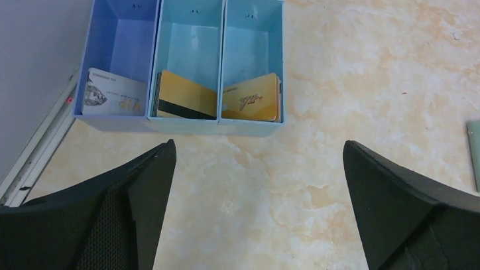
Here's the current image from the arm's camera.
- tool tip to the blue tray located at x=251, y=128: 0.186 meters
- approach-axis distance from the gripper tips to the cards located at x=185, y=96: 0.150 meters
